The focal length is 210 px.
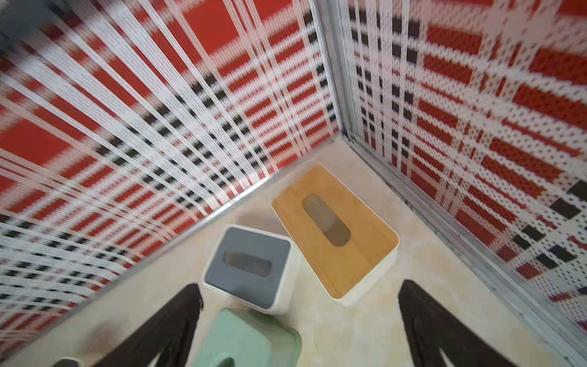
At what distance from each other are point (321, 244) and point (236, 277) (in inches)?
7.27

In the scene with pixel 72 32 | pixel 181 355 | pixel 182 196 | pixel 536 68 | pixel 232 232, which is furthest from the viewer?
pixel 182 196

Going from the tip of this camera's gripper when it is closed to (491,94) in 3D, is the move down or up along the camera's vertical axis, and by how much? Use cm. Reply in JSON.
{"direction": "up", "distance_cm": 13.9}

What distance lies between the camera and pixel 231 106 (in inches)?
18.39

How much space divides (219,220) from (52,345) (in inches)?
20.49

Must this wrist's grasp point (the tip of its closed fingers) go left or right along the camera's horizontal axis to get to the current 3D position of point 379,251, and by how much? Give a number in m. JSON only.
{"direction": "right", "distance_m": 0.123}

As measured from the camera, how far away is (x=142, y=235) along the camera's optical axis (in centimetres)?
58.6

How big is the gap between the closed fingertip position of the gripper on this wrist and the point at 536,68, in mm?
272

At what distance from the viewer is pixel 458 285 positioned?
1.061 ft

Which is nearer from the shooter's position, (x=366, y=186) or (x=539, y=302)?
(x=539, y=302)

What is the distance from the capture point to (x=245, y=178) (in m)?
0.62

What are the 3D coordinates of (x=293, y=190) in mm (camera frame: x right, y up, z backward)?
(-5, -18, -416)

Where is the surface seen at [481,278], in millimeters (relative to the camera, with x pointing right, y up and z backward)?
(293, -144, -323)

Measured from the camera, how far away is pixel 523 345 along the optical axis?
0.883 ft

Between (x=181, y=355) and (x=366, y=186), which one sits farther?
(x=366, y=186)

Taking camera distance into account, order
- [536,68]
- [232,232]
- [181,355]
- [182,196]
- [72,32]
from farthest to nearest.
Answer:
[182,196] > [232,232] > [72,32] > [536,68] > [181,355]

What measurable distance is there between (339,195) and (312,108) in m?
0.27

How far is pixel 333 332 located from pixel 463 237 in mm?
281

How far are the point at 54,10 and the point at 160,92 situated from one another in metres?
0.14

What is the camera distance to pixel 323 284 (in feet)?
1.00

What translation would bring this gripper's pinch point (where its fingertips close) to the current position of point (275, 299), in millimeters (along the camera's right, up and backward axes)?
(-34, -139, -258)

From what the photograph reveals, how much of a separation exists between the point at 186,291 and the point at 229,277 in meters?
0.35

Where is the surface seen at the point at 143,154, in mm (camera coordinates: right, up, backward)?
(-333, 54, -451)

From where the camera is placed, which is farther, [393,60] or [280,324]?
[280,324]

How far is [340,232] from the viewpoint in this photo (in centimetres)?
33.8

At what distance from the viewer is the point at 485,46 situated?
20.7 centimetres

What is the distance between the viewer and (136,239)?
582 mm
